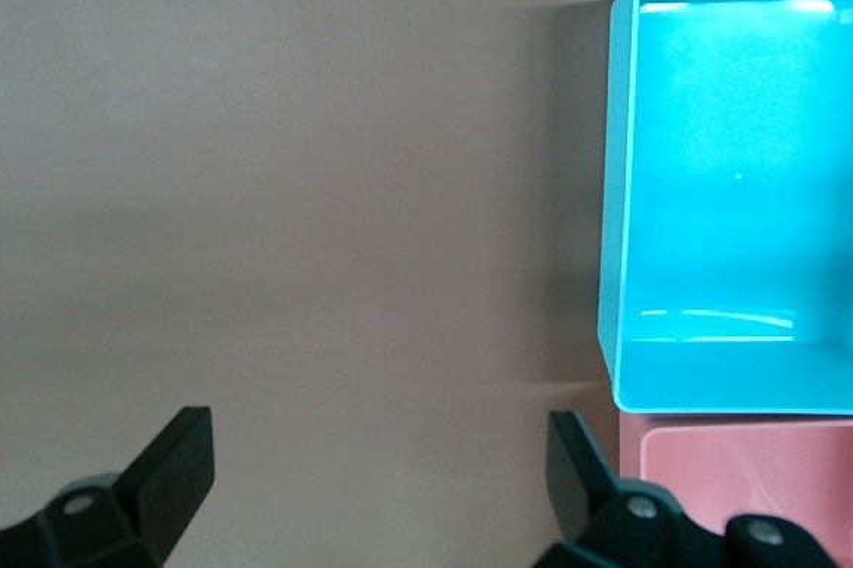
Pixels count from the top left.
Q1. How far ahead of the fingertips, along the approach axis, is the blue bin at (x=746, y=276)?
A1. Around 33 centimeters.

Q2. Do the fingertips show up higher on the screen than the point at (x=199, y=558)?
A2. Yes.

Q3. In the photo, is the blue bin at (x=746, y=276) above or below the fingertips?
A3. Above.

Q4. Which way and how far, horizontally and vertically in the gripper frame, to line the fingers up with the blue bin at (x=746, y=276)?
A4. Right: 30 centimeters, then down: 3 centimeters.

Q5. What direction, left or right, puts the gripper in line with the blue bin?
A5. Right.

